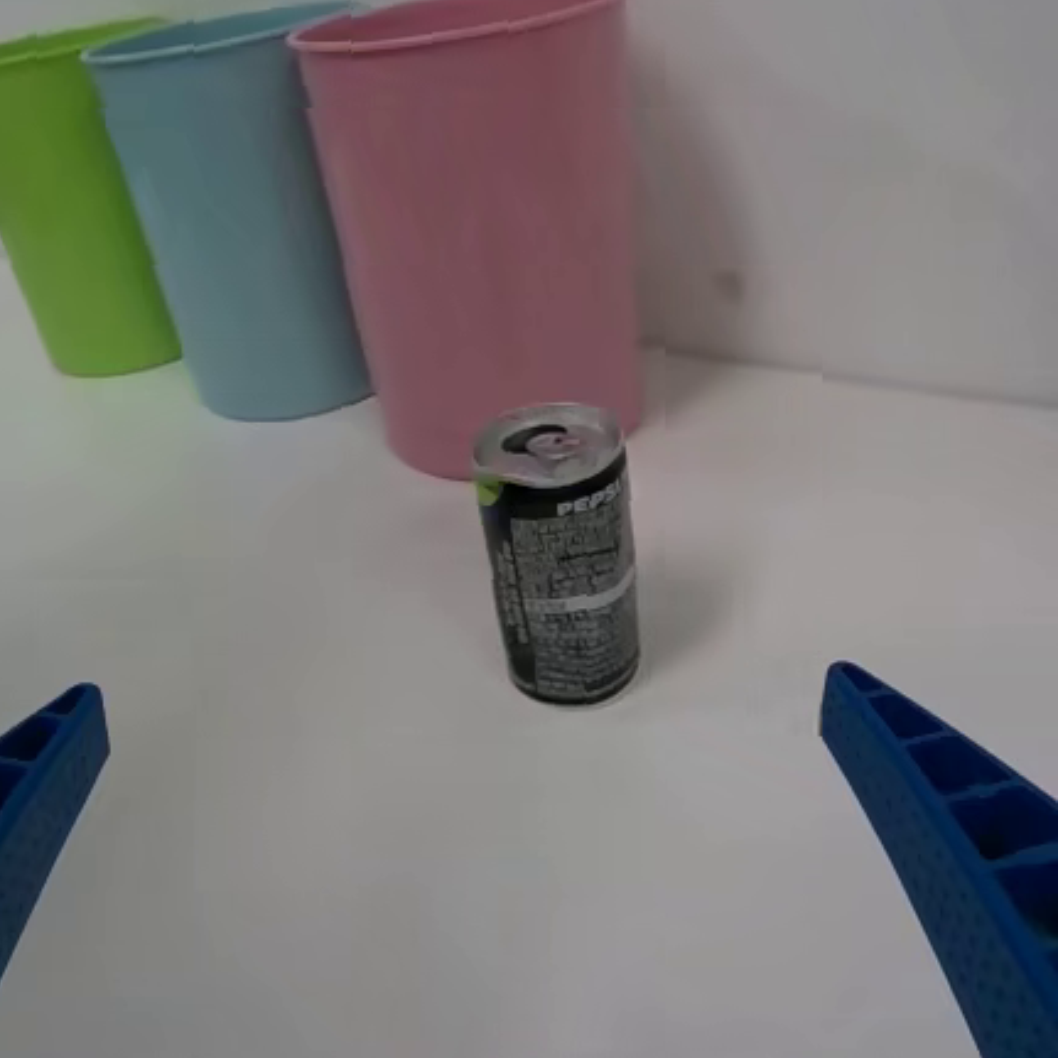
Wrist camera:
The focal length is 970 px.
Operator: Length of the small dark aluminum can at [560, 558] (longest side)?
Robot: 11 cm
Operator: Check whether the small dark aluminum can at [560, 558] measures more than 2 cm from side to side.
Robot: Yes
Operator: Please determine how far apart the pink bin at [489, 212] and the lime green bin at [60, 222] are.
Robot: 35 cm
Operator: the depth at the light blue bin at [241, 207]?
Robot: 53 cm
